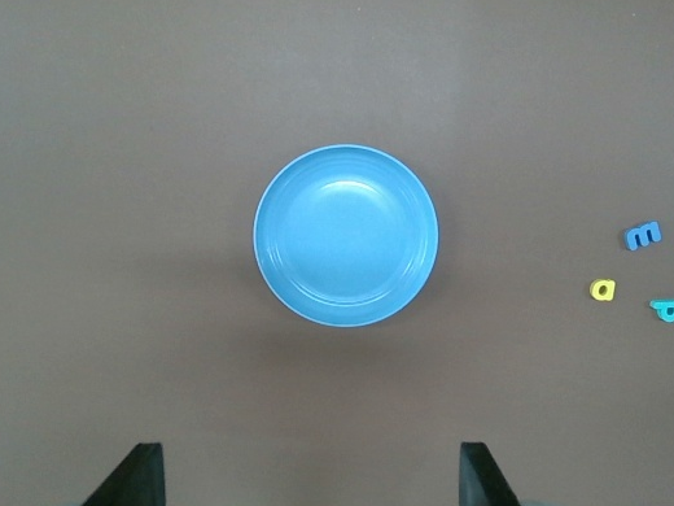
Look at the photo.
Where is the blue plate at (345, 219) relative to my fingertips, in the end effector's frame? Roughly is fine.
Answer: It's 1 cm to the right, 8 cm up and 39 cm forward in the gripper's frame.
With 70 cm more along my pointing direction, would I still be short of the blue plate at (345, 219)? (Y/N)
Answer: N
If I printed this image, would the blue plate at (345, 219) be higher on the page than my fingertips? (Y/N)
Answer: Y.
